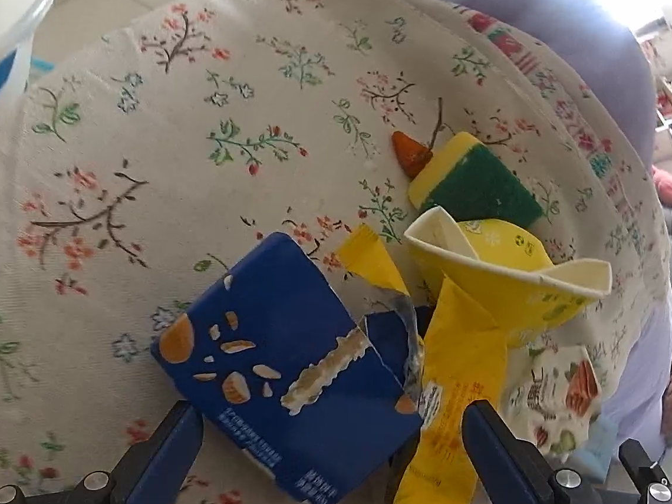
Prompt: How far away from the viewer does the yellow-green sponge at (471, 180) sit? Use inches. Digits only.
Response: 7.6

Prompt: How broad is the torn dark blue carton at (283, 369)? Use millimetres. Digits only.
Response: 55

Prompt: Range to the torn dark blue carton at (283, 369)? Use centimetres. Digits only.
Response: 11.2

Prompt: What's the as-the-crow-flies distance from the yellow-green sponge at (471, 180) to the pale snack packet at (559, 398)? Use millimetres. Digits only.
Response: 140

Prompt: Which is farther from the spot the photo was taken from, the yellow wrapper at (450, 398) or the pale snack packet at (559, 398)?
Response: pale snack packet

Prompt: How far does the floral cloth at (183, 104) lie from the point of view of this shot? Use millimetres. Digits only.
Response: 135

